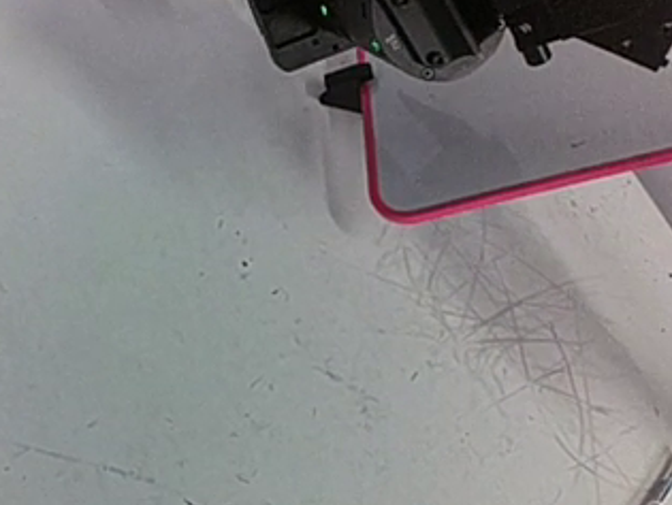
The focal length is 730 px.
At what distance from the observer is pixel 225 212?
376mm

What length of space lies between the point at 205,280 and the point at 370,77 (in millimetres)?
186

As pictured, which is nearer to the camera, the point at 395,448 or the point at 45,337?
the point at 45,337

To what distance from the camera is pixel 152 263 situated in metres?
0.34

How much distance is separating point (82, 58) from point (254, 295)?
168mm

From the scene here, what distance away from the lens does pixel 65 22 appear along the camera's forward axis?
39.2cm

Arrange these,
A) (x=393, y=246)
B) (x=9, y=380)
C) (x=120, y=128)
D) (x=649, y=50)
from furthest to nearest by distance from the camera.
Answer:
(x=393, y=246)
(x=120, y=128)
(x=9, y=380)
(x=649, y=50)

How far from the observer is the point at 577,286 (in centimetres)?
52.5

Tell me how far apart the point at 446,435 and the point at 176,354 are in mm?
154

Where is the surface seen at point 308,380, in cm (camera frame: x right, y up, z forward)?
(-1.3, -6.2, 34.6)

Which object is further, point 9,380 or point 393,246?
point 393,246

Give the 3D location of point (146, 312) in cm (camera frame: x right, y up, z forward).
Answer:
(-8.5, -2.6, 31.9)

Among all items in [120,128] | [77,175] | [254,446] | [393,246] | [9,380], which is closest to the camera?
[9,380]

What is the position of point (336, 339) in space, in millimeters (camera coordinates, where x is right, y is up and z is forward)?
(0, -45, 369)

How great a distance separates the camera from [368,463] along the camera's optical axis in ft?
1.11

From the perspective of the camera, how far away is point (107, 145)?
1.173 feet

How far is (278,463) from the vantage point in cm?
31.3

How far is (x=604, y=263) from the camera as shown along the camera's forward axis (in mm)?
567

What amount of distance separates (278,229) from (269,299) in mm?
46

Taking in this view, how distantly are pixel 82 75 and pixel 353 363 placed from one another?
0.21 meters

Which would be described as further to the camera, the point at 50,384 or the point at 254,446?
the point at 254,446

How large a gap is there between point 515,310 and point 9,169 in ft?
1.04

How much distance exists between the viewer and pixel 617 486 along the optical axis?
43.4cm
